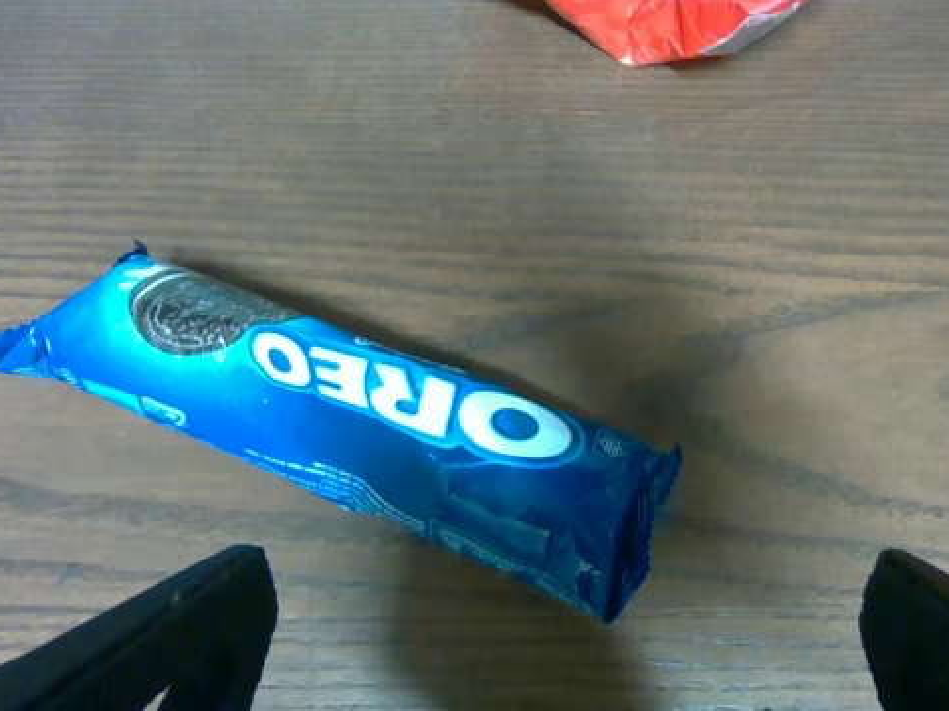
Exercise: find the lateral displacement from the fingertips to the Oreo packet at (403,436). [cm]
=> 3.9 cm to the left
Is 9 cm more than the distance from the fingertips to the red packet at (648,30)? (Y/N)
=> N
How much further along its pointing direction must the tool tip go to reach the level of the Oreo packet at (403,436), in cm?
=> 6.5 cm
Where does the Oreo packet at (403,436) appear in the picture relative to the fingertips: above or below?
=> above
